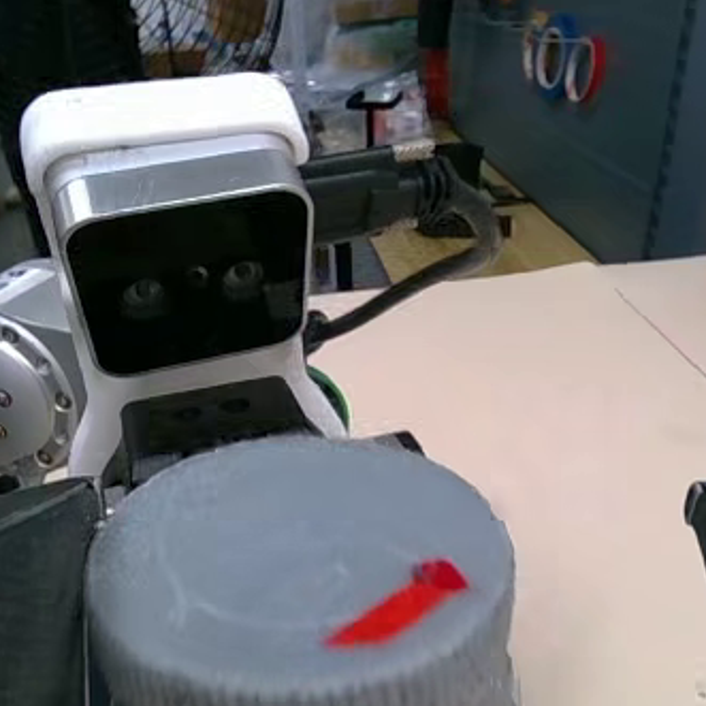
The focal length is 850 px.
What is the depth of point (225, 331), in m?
0.16
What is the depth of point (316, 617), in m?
0.08
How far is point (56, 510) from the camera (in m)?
0.08
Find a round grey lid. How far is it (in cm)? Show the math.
Pixel: (261, 549)
Opposite edges: (86, 598), (510, 598)
Span in pixels = 510 - 86 = 424 px
True span ≈ 4.3 cm
Distance = focal length · true span / span in pixels = 850 · 4.3 / 424 = 8.6 cm
